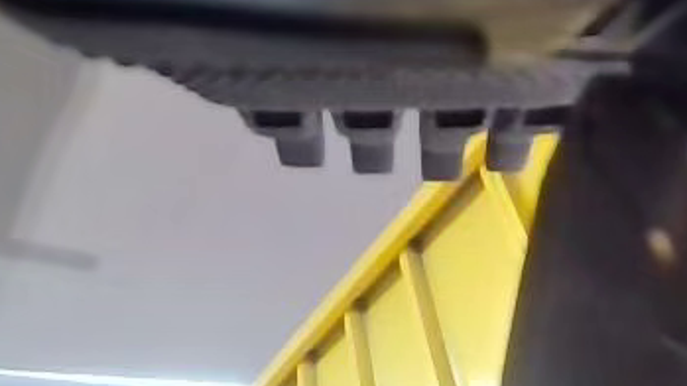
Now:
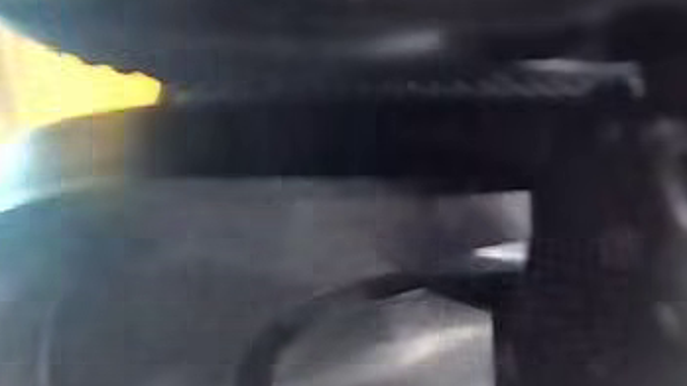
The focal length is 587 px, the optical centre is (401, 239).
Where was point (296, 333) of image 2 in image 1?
out of view
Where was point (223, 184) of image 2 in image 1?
out of view
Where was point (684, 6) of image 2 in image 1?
on the gripper
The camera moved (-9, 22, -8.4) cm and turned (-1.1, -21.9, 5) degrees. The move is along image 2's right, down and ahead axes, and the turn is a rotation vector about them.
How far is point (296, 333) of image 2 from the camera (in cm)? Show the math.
Same point in image 1: out of view, so can't triangulate
Estimated depth ≈ 9.3 cm
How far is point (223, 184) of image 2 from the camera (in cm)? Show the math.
Same point in image 1: out of view, so can't triangulate
Estimated depth ≈ 7.0 cm
